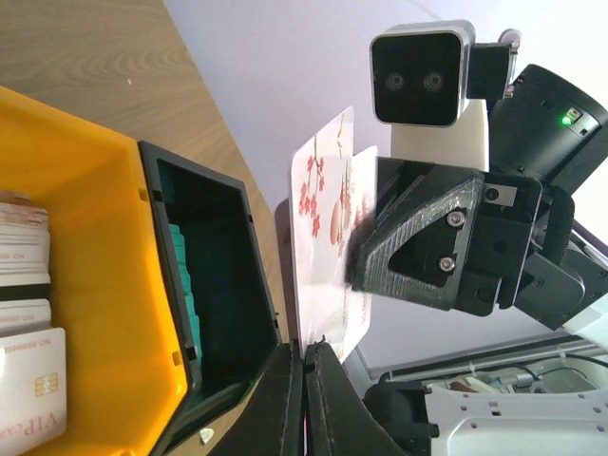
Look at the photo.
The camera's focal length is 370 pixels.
Which is at a greater distance from the camera, pixel x=168, y=191 or pixel x=533, y=105?
[1] pixel x=168, y=191 [2] pixel x=533, y=105
=> 1
How far off is pixel x=531, y=170 from pixel x=194, y=212?
[1] 53.0 cm [2] 36.5 cm [3] 25.2 cm [4] 77.0 cm
=> 3
What's the range from the camera to pixel x=531, y=170?
[1] 3.2 cm [2] 22.1 cm [3] 6.1 cm [4] 11.6 cm
=> 2
